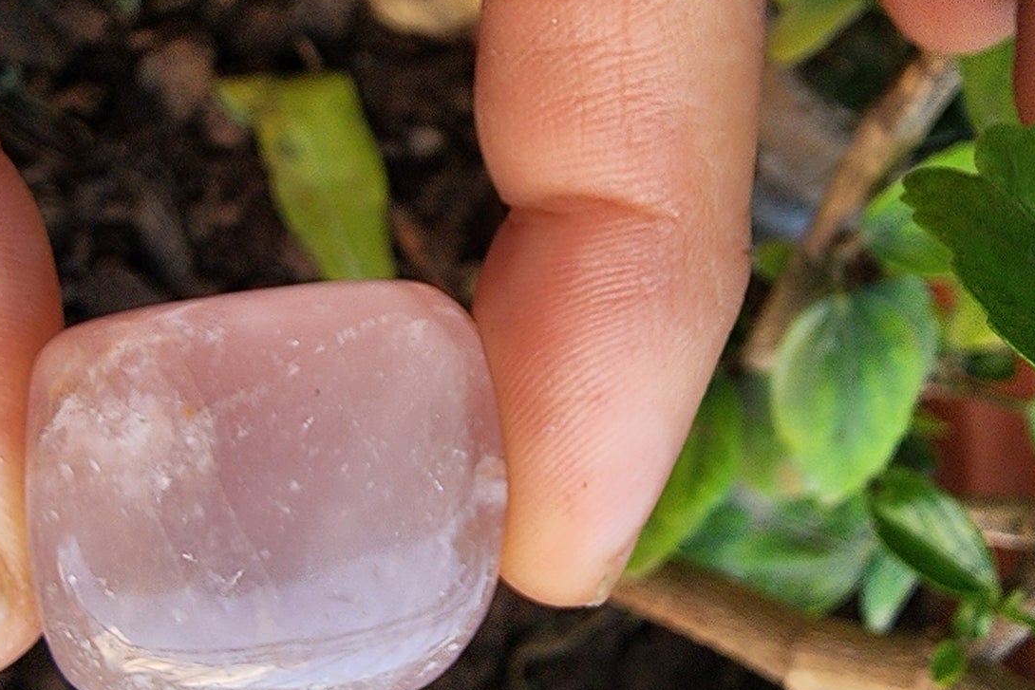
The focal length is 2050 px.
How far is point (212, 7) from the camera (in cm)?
17.5
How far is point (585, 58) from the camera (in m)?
0.14
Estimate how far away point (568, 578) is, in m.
0.14
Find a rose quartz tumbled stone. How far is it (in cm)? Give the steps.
Location: (263, 499)
Opposite edges: (32, 561), (498, 429)
Size in pixels = sqrt((498 - 32)^2 + (561 - 429)^2) = 484 px
Real size: about 3.0 cm
Distance = focal length * real size / size in pixels = 2050 * 3.0 / 484 = 12.7 cm
